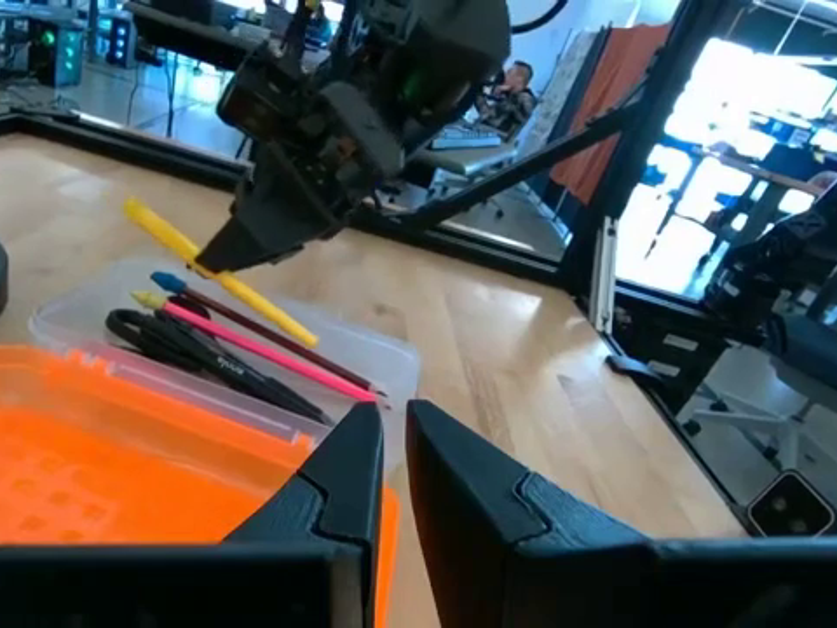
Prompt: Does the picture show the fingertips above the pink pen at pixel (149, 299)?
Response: no

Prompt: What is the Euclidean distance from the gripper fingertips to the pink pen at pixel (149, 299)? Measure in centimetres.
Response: around 29.8 centimeters

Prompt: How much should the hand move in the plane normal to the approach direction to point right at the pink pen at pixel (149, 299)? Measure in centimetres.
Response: 13.6 centimeters to the left and 5.9 centimeters down

